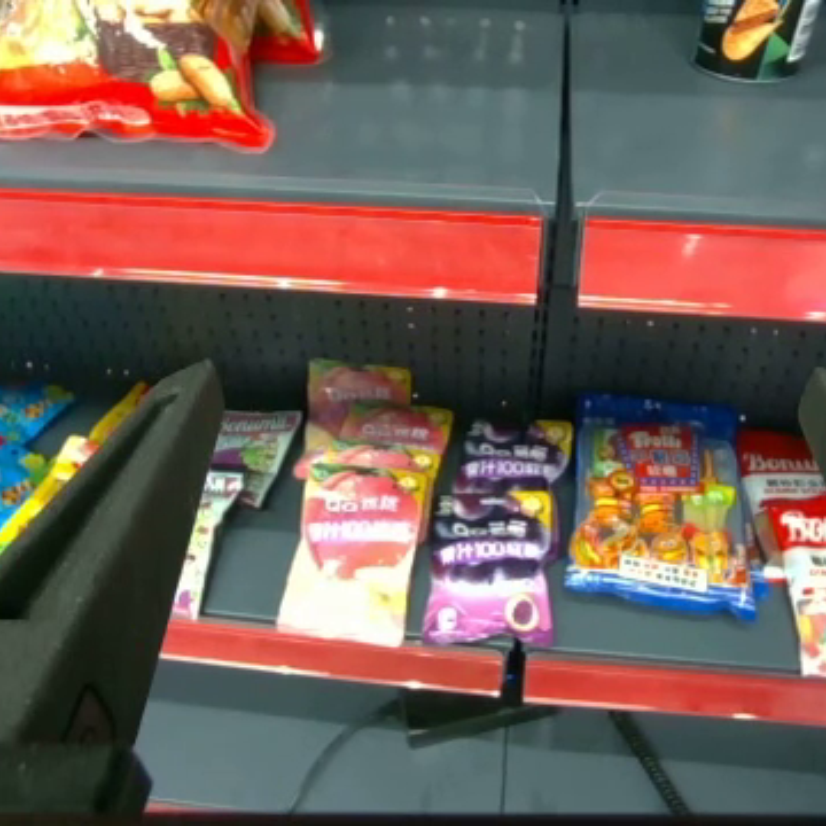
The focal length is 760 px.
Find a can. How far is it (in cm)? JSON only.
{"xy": [769, 56], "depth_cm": 44.1}
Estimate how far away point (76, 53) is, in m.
0.38
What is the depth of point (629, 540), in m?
0.66
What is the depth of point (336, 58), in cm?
48.1
